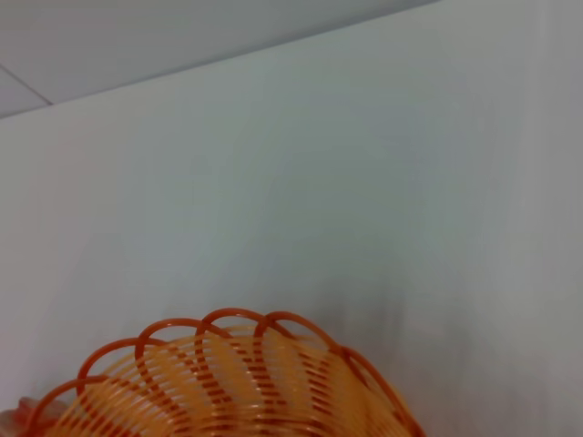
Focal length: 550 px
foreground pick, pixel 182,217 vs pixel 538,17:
pixel 538,17
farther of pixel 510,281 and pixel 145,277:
pixel 145,277
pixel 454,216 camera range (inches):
10.7
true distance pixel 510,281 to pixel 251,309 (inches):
5.3
